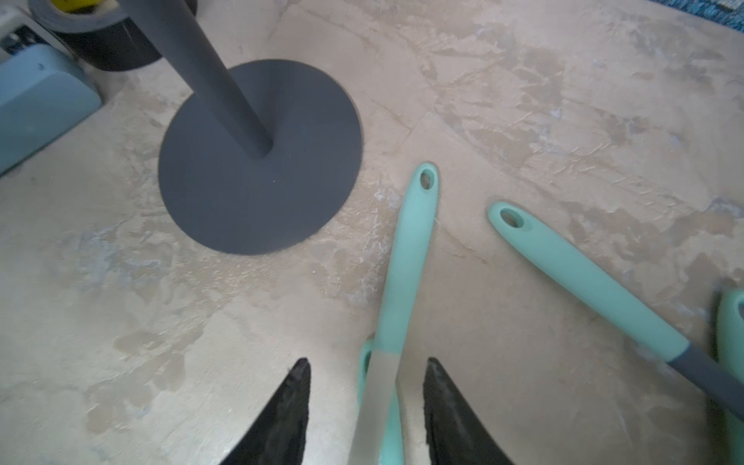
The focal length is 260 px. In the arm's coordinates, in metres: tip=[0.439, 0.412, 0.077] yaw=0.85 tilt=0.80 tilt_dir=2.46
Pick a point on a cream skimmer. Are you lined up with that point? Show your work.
Cream skimmer: pixel (407, 257)
Spot straight below the gripper: (372, 363)
Gap right in the image ≈ 0.020 m
Gap up in the image ≈ 0.053 m
Image right, in the arm's axes = (cos(yaw), sin(yaw)) = (cos(0.85), sin(0.85)) = (0.660, 0.751)
Image up, in the arm's axes = (-sin(yaw), cos(yaw)) = (-0.751, 0.660)
Move = gap right × image right + gap up × image up = 0.020 × (0.660, 0.751) + 0.053 × (-0.751, 0.660) = (-0.027, 0.050) m
Goal = tip + move = (0.439, 0.412) + (-0.027, 0.050) = (0.412, 0.462) m
Length of the move = √((-0.027)² + 0.050²) = 0.057 m
Lined up (within 0.02 m)? 0.057 ≥ 0.02, so no
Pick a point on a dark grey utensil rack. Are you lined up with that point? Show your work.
Dark grey utensil rack: pixel (241, 201)
Spot straight below the gripper: (372, 363)
Gap right in the image ≈ -0.086 m
Gap up in the image ≈ 0.089 m
Image right, in the arm's axes = (cos(yaw), sin(yaw)) = (cos(0.85), sin(0.85)) = (0.660, 0.751)
Image up, in the arm's axes = (-sin(yaw), cos(yaw)) = (-0.751, 0.660)
Move = gap right × image right + gap up × image up = -0.086 × (0.660, 0.751) + 0.089 × (-0.751, 0.660) = (-0.124, -0.006) m
Goal = tip + move = (0.439, 0.412) + (-0.124, -0.006) = (0.315, 0.406) m
Length of the move = √((-0.124)² + (-0.006)²) = 0.124 m
Lined up (within 0.02 m)? 0.124 ≥ 0.02, so no
